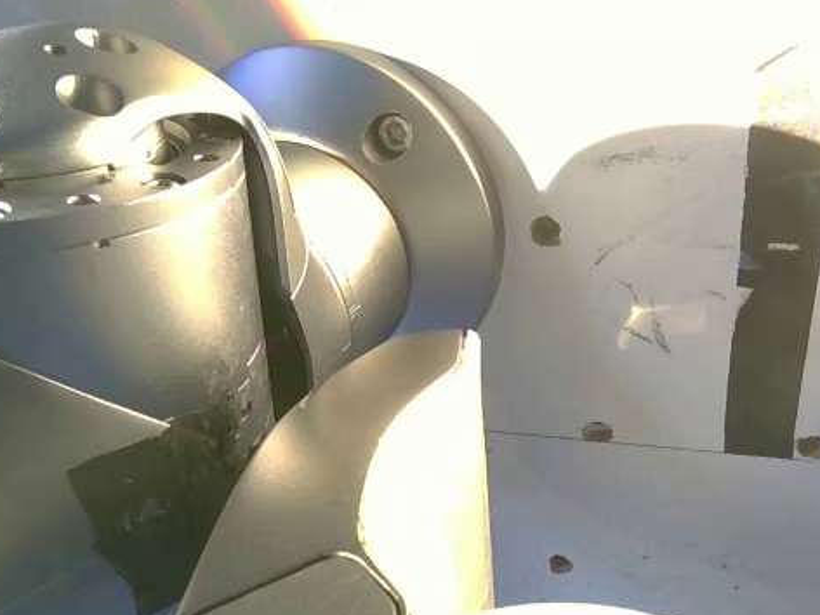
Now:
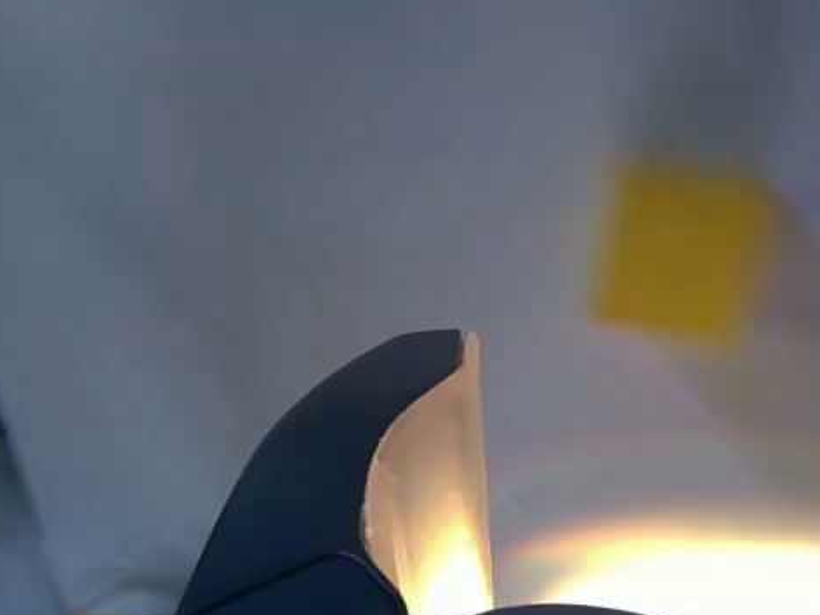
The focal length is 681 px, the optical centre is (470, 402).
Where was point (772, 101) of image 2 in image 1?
out of view
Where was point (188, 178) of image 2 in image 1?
out of view
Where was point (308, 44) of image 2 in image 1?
out of view
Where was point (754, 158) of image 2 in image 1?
out of view
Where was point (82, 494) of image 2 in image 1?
out of view
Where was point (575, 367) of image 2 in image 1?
out of view
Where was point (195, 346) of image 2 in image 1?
out of view
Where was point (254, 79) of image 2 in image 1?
out of view
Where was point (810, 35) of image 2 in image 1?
out of view
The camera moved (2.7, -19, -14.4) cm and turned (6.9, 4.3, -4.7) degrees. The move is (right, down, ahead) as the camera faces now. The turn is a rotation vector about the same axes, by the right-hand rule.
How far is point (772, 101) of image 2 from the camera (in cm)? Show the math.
Match in image 1: out of view, so can't triangulate
Depth by eye ≈ 18.8 cm
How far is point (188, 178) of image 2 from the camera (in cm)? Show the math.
Match in image 1: out of view, so can't triangulate
Depth by eye ≈ 24.8 cm
